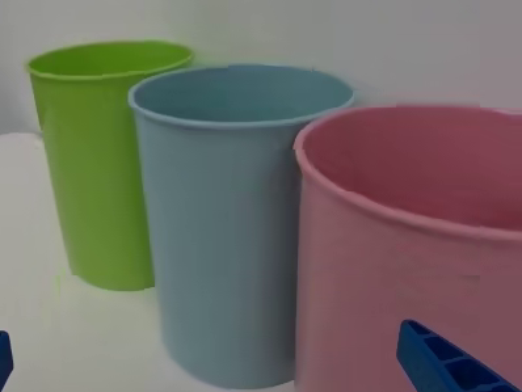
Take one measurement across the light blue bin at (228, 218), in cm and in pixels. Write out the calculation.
True size ~ 26.7 cm
Edges: (241, 64), (241, 388)
Size in the image = 388 - 64 = 324 px
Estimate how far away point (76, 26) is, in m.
0.719
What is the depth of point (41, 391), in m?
0.413
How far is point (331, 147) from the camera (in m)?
0.312
